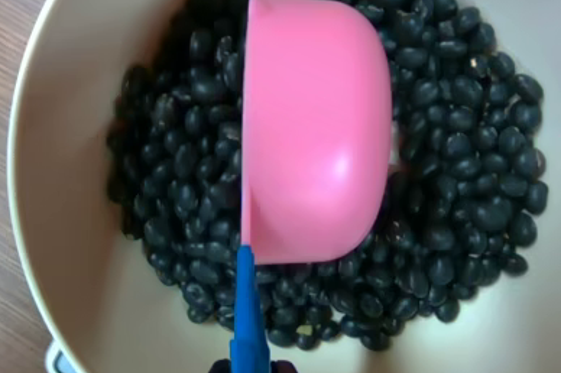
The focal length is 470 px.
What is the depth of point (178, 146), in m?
0.154
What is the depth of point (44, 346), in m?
0.240
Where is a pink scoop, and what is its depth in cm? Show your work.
Position in the image: (315, 67)
Edge pixels: (243, 128), (389, 131)
Size in the image = sqrt((389 - 243)^2 + (131 - 128)^2) = 146 px
True size: about 3.6 cm
Depth = focal length * true size / size in the image = 470 * 3.6 / 146 = 11.6 cm
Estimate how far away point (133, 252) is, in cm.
16.0
